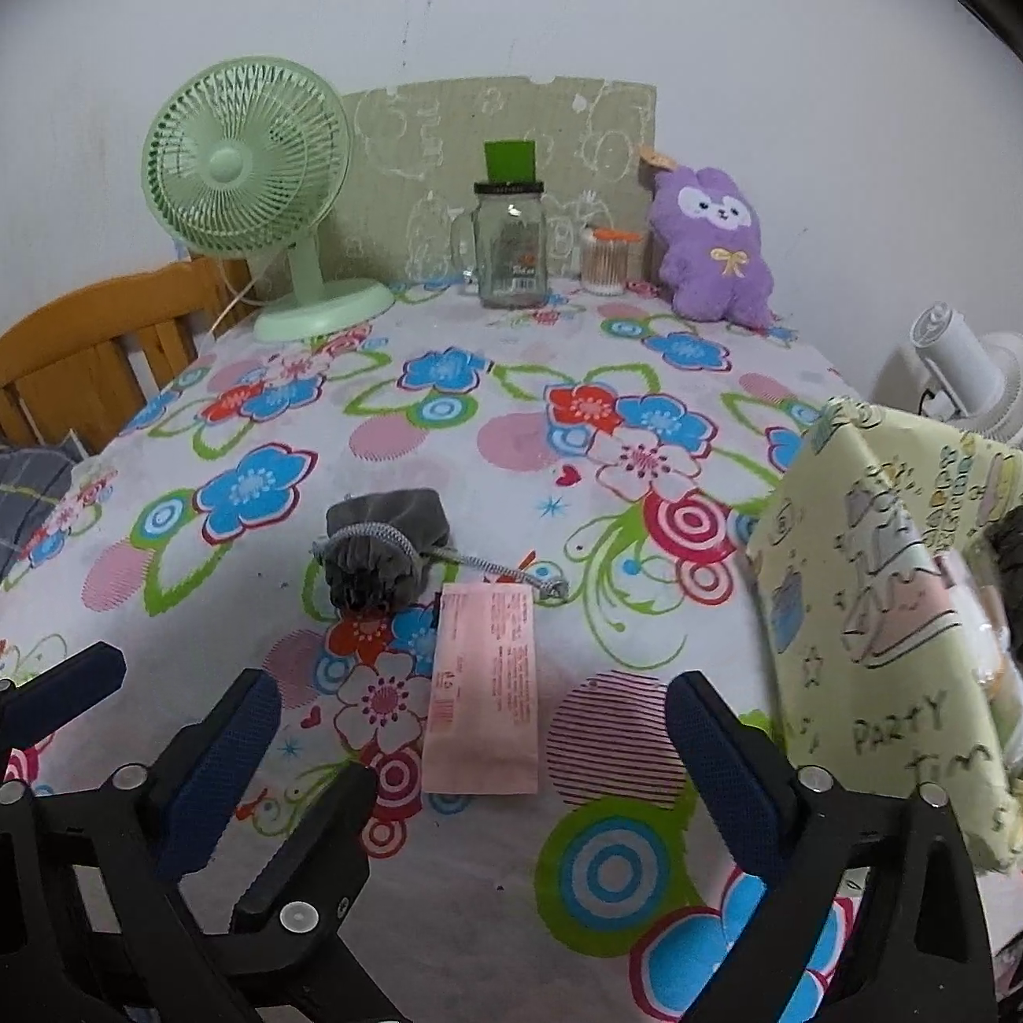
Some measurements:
Q1. Can you estimate how wide the pink printed packet at (x=481, y=744) actually is? In mm, please. Just the number.
A1. 38

Q2. Who's closer to the camera, the pale yellow cartoon-print storage box at (x=866, y=502) or the pink printed packet at (x=481, y=744)?
A2. pale yellow cartoon-print storage box

Q3. In three-dimensional space, how far apart are the pink printed packet at (x=481, y=744) and the pale yellow cartoon-print storage box at (x=866, y=502)? In mm, please. Just the number.
A3. 148

